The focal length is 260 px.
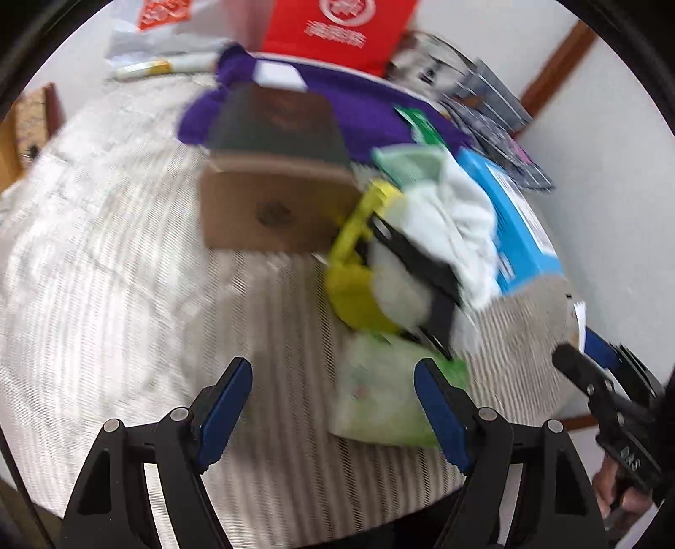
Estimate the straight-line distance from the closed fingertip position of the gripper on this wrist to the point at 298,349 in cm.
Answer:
2.0

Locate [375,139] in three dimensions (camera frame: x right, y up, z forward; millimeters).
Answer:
(39, 141, 207)

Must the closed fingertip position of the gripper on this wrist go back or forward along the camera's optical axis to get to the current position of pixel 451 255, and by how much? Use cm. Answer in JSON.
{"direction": "forward", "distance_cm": 2.5}

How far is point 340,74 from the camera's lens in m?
0.287

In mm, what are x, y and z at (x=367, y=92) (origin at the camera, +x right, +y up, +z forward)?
(53, 312, 313)

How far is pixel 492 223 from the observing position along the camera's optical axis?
0.562 ft

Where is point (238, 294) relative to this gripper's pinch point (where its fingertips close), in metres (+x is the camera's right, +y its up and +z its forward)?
(-0.052, 0.034, 0.007)

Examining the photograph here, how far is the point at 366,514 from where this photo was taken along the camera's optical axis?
104mm

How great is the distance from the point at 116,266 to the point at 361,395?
0.157 meters

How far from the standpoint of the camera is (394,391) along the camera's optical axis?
0.113 meters

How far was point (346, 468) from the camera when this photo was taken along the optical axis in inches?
4.51

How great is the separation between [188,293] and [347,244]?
9.1 cm

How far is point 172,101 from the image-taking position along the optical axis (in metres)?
0.200

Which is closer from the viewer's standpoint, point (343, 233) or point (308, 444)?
point (308, 444)

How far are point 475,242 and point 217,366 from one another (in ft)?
0.623

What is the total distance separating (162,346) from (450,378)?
15.2cm

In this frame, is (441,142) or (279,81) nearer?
(279,81)

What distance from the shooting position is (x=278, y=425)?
0.115 m

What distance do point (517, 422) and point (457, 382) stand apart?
0.399ft

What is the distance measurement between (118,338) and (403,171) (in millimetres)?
225

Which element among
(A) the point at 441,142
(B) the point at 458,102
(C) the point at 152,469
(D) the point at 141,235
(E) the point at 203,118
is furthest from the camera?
(B) the point at 458,102

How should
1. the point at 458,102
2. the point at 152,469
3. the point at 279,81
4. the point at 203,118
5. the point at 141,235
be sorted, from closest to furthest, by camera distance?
the point at 152,469 → the point at 141,235 → the point at 203,118 → the point at 279,81 → the point at 458,102

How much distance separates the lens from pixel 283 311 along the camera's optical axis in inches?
5.59

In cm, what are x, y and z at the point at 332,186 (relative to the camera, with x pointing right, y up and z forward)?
(-0.1, 4.9, 11.3)

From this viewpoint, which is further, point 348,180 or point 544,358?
point 544,358

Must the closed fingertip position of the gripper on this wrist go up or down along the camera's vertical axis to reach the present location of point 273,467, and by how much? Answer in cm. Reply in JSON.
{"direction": "down", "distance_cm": 5.1}

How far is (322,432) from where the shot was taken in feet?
0.394
